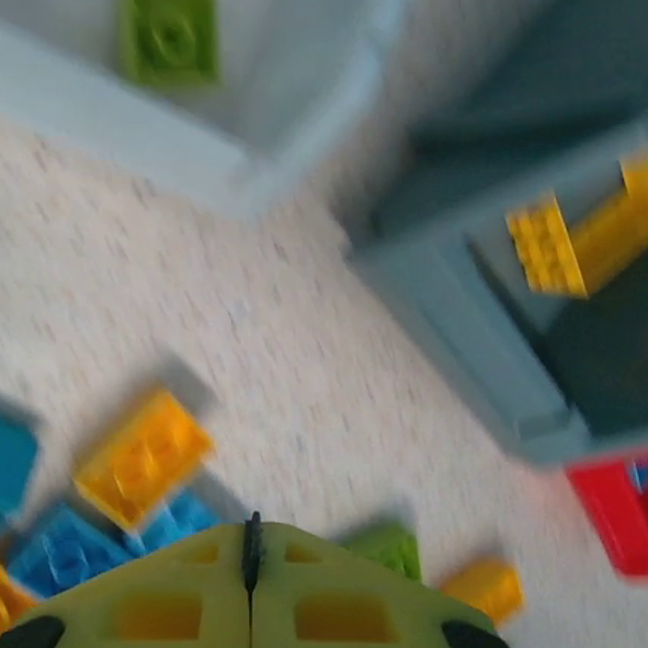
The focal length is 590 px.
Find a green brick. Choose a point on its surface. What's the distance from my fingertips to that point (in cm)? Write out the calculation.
Where the fingertips would meet: pixel (251, 556), depth: about 9.3 cm
Green brick: pixel (169, 30), depth: about 19.8 cm
Forward = object depth - fingertip depth = 19.8 - 9.3 = 10.5 cm
Right of the fingertips: about -2.6 cm
Down from the fingertips: about -13.9 cm
Straight-line distance = sqrt(forward^2 + right^2 + down^2) = sqrt(10.5^2 + (-2.6)^2 + (-13.9)^2) = 17.6 cm
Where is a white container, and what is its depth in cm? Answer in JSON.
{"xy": [215, 147], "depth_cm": 18.9}
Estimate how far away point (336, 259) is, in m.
0.269
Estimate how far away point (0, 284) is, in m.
0.212
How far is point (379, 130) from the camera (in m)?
0.265
